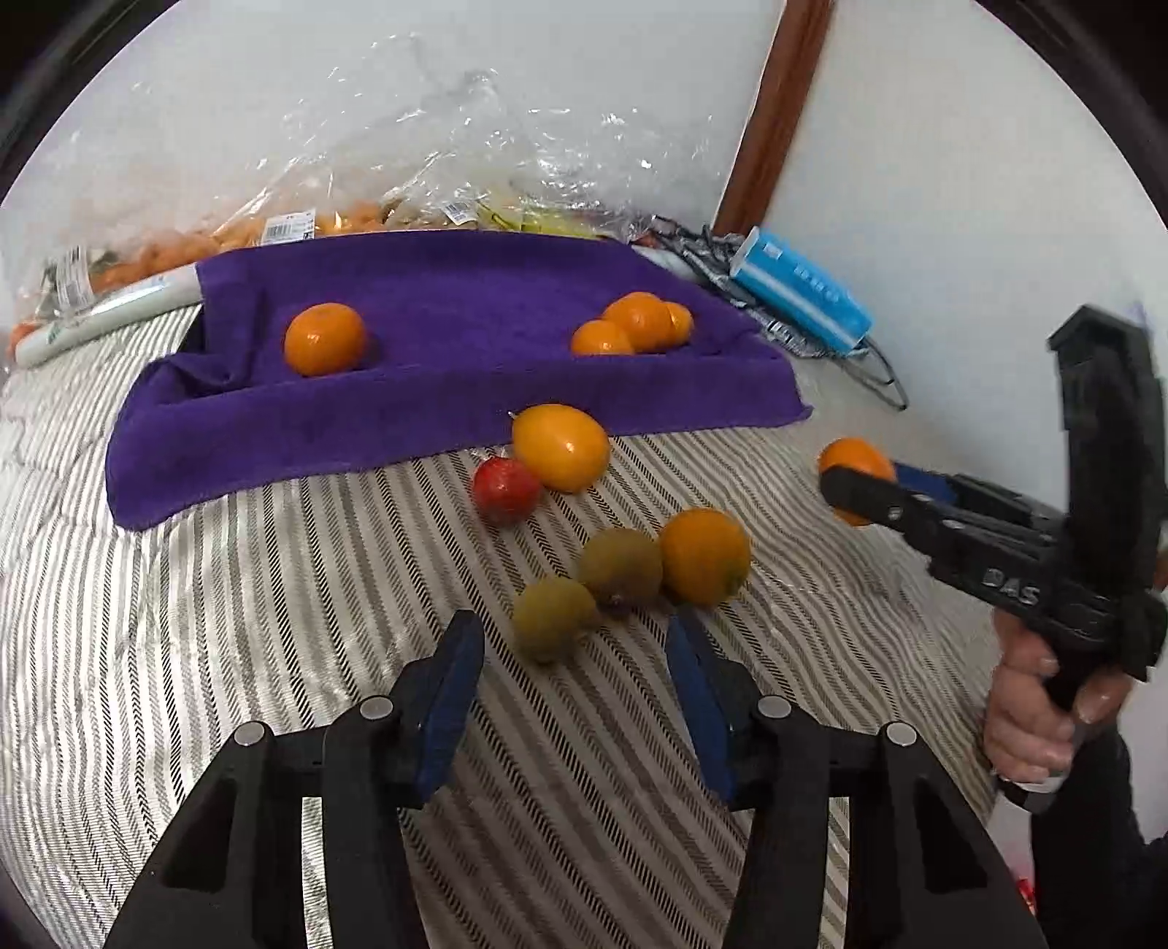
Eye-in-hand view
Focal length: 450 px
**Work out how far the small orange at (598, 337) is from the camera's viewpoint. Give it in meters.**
Looking through the camera, the small orange at (598, 337) is about 0.219 m away.

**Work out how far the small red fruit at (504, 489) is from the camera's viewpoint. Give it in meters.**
Looking through the camera, the small red fruit at (504, 489) is about 0.151 m away.

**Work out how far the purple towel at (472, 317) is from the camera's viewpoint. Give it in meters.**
Looking through the camera, the purple towel at (472, 317) is about 0.257 m away.

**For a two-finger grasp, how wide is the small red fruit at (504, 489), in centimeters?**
The physical width of the small red fruit at (504, 489) comes out to 2.4 cm.

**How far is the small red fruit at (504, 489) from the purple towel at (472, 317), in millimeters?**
The purple towel at (472, 317) lies at a distance from the small red fruit at (504, 489) of about 159 mm.

